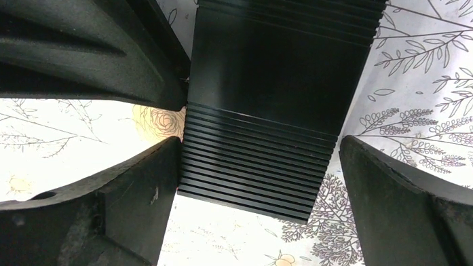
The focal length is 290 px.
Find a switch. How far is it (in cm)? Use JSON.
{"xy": [277, 76], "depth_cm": 11.3}
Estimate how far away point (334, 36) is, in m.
0.105
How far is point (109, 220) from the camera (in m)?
0.079
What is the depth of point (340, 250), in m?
0.185
